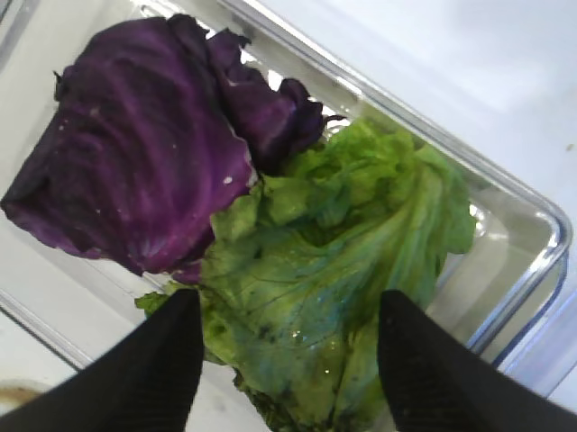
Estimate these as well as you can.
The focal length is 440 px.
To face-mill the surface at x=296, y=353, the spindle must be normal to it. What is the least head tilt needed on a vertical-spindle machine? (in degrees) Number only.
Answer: 11
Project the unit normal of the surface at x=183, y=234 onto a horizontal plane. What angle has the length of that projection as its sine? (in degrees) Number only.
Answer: 12
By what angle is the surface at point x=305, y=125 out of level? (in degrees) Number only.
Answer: 47
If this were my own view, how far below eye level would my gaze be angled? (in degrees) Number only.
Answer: 80
